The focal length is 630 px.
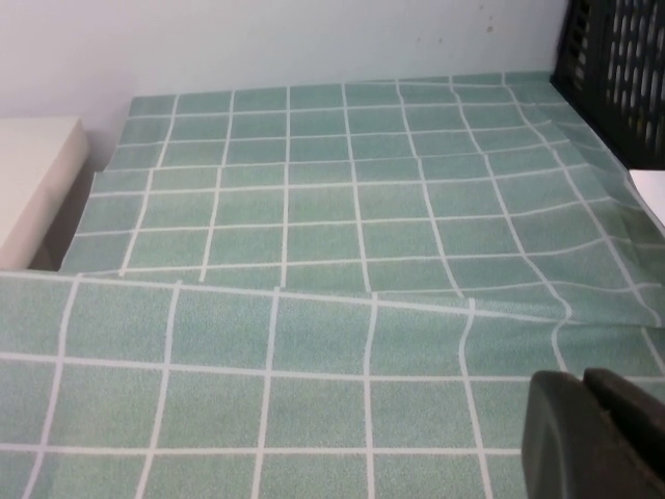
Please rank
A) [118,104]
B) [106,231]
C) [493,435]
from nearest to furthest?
[493,435] < [106,231] < [118,104]

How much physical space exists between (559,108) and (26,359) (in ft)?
1.486

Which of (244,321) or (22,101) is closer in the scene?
(244,321)

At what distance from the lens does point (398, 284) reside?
374 millimetres

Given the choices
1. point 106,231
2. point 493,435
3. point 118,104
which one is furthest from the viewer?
point 118,104

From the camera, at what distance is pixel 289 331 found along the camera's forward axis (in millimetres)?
329

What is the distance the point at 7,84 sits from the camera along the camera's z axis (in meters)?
0.550

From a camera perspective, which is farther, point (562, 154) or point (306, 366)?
point (562, 154)

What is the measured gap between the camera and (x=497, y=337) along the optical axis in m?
0.328

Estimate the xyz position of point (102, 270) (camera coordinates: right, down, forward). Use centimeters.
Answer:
(-14.1, 0.9, 38.6)

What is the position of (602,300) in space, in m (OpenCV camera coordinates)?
(0.144, 0.024, 0.344)

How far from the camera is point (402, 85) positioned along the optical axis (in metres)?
0.584

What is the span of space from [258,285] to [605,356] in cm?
19.3

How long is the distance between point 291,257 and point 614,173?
9.53 inches

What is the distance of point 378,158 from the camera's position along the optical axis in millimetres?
485

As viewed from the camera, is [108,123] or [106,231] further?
[108,123]

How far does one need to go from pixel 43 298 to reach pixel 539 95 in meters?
0.441

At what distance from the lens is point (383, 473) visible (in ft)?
0.919

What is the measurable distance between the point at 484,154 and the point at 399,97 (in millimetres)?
118

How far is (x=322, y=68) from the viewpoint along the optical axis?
57.3cm

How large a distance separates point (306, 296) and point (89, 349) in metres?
0.112

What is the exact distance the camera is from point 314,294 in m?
0.336

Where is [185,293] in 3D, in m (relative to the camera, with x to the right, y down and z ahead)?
(-0.078, 0.020, 0.332)
